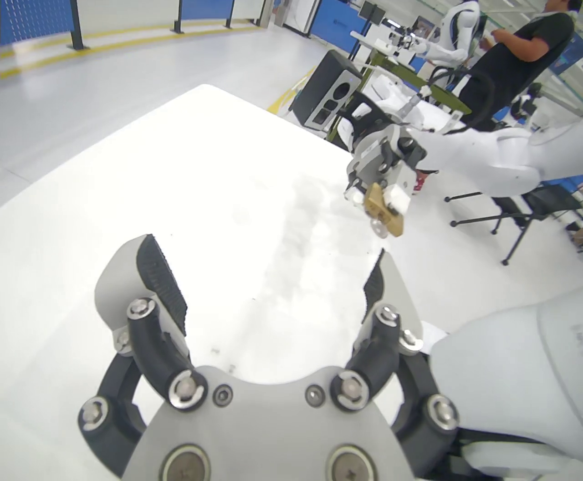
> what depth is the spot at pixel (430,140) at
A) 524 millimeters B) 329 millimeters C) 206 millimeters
B) 329 millimeters
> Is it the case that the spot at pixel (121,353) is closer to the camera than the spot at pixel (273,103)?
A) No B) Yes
B) Yes
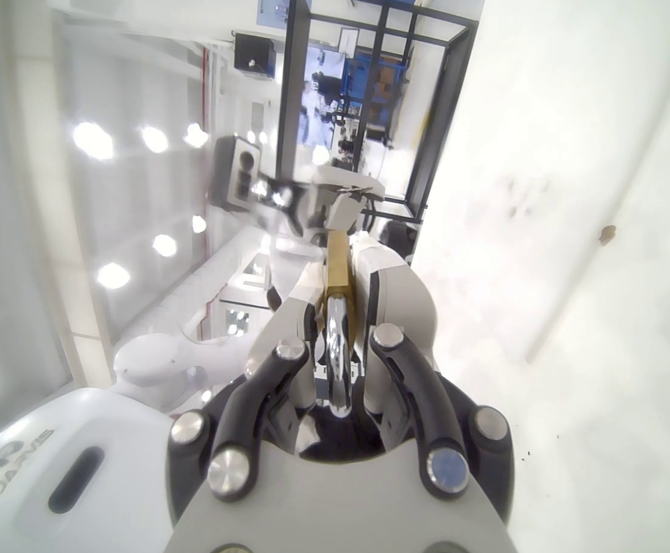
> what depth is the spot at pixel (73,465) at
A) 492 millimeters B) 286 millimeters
B) 286 millimeters
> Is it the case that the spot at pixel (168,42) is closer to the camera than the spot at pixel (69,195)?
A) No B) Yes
A) No
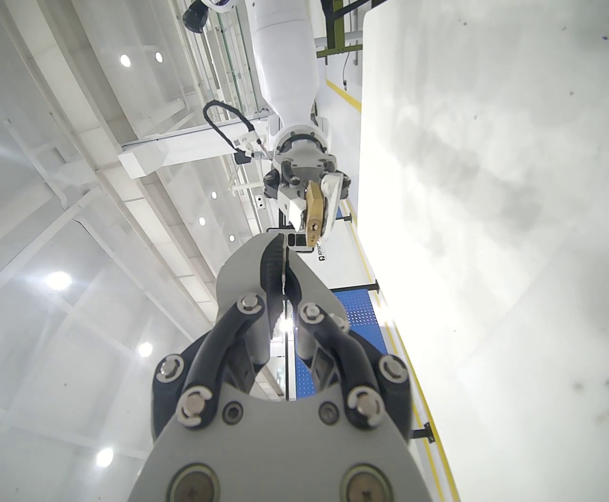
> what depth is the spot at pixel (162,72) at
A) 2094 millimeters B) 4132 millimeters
B) 4132 millimeters
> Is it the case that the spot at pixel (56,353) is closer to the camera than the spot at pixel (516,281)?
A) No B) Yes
A) No
